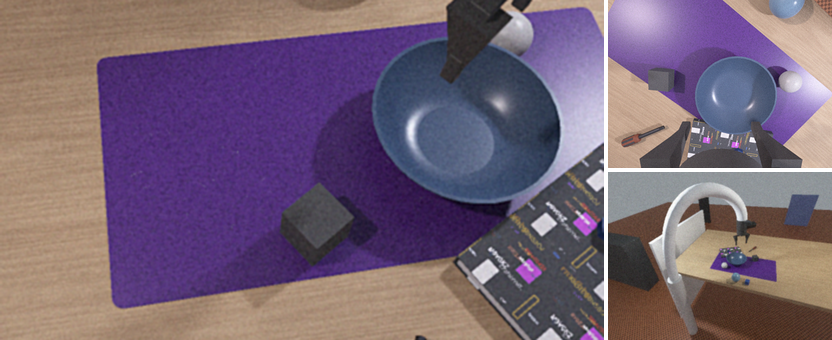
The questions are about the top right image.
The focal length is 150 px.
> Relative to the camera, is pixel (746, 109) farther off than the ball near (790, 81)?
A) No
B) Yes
B
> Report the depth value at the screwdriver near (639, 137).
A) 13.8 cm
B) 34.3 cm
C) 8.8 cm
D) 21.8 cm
B
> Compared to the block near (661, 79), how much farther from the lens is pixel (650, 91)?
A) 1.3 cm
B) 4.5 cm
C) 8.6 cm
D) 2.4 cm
B
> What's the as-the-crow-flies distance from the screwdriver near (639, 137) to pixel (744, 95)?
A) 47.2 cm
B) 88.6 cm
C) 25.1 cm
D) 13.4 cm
C
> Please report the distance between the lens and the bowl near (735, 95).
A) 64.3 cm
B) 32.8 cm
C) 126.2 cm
B
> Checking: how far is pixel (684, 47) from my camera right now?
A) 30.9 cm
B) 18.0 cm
A
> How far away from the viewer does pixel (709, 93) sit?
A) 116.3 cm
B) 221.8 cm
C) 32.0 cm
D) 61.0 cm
C
